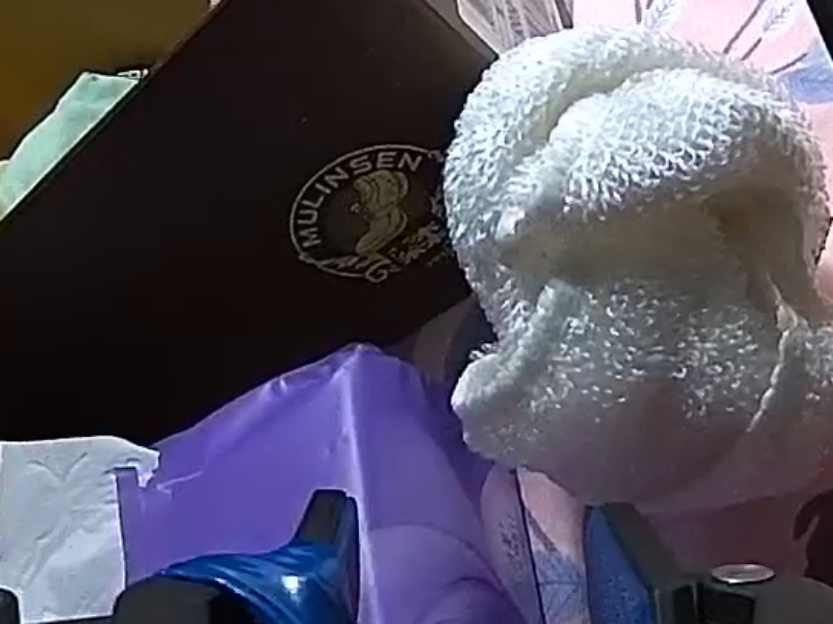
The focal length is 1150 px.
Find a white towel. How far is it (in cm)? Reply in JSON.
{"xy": [671, 255], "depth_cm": 19.0}
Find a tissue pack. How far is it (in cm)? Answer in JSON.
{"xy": [393, 549], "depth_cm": 20.5}
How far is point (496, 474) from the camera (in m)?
0.249
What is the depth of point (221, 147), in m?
0.248
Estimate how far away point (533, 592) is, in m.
0.238
